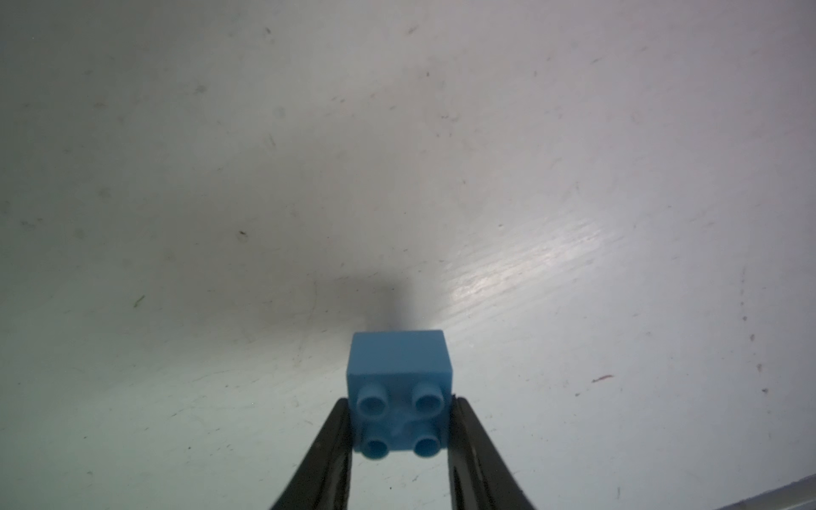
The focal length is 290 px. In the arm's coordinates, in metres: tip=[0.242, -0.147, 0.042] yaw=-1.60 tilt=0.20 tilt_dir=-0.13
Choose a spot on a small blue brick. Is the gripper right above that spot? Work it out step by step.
Small blue brick: at (400, 379)
Spot straight below the gripper: (404, 413)
Gap right in the picture: about -0.002 m
Gap up in the picture: about 0.018 m
Picture right, in the arm's axes = (cos(yaw), sin(yaw)) = (cos(-1.60), sin(-1.60)) = (-0.029, -1.000)
Picture up, in the arm's axes = (-sin(yaw), cos(yaw)) = (1.000, -0.029)
Move = gap right * picture right + gap up * picture up = -0.002 * (-0.029, -1.000) + 0.018 * (1.000, -0.029) = (0.018, 0.001) m
Target = tip + move = (0.242, -0.147) + (0.018, 0.001) = (0.260, -0.146) m
Length of the move = sqrt(0.018^2 + 0.001^2) = 0.018 m
Lined up (within 0.02 m)? 0.018 < 0.02, so yes
